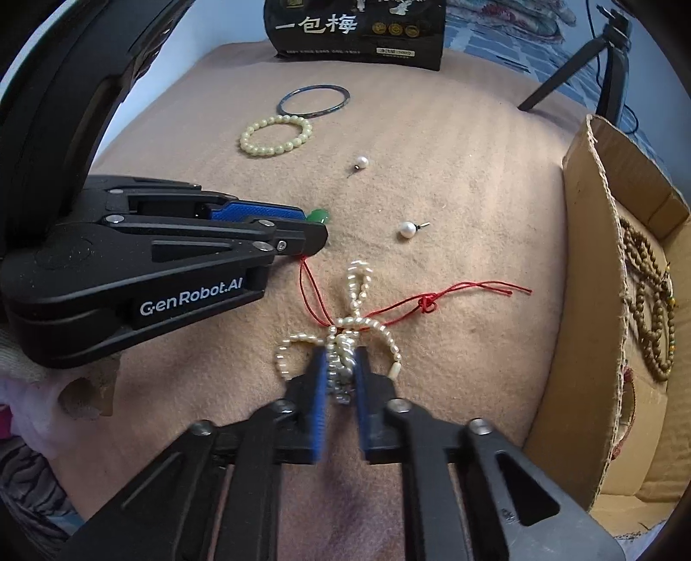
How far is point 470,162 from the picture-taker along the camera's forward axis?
0.161 m

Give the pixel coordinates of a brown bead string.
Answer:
(648, 303)

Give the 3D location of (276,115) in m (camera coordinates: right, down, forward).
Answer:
(-0.060, -0.161, 0.209)

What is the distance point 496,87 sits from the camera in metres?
0.211

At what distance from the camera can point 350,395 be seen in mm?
113

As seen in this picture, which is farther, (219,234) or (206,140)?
(206,140)

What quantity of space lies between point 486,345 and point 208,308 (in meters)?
0.120

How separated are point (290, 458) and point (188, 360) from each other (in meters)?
0.095

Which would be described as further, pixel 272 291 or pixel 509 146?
pixel 509 146

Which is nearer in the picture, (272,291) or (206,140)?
(272,291)

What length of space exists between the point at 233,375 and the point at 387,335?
0.261 ft

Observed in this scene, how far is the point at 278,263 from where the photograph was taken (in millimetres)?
144

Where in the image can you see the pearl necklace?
(345, 340)

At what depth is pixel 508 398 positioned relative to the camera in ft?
0.335

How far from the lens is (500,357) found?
0.363 feet

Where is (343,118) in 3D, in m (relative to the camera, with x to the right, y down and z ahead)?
(0.003, -0.144, 0.194)

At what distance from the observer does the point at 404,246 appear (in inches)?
5.51

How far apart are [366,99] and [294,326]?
0.216m

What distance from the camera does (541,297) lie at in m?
0.118

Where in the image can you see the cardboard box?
[591,303]
